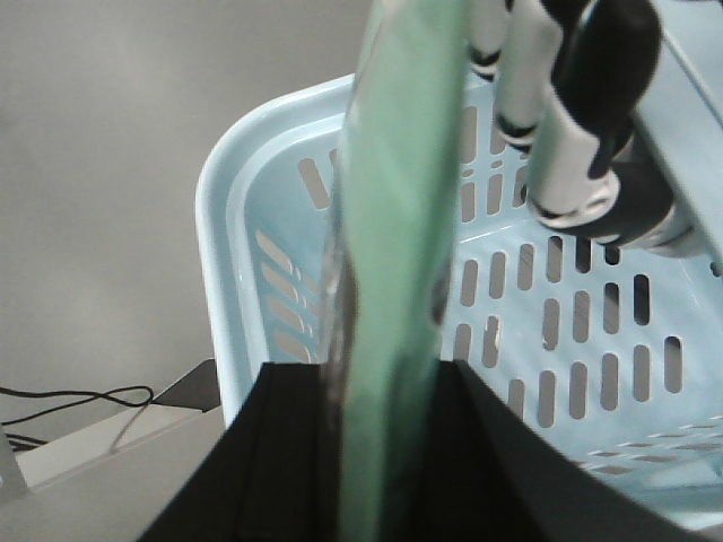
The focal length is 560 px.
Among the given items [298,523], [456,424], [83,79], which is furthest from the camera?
[83,79]

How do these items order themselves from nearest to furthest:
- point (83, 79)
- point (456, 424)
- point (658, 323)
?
point (456, 424), point (658, 323), point (83, 79)

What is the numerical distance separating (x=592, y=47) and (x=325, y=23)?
1263 mm

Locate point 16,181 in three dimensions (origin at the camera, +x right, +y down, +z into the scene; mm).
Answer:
(-763, -162, 1240)

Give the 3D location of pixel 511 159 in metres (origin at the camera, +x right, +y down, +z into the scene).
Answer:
(0.087, -0.055, 0.325)

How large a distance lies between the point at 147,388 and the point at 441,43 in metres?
1.058

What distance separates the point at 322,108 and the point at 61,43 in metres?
1.373

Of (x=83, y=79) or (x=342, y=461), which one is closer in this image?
(x=342, y=461)

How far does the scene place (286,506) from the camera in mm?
72

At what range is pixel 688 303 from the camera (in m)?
0.346

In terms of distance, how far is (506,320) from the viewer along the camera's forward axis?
1.177 ft

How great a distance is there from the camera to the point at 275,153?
26.2cm

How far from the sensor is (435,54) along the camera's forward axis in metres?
0.080

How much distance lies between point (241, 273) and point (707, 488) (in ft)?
0.646

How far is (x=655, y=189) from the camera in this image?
170mm

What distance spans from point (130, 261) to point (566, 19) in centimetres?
115.1

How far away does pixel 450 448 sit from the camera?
0.086 meters

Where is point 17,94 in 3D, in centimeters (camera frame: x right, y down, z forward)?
(-80.9, -37.7, 131.8)

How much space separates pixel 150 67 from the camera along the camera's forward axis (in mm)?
1298

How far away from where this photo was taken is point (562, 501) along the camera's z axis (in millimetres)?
67

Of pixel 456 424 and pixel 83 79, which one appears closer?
pixel 456 424

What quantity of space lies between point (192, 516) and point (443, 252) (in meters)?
0.048
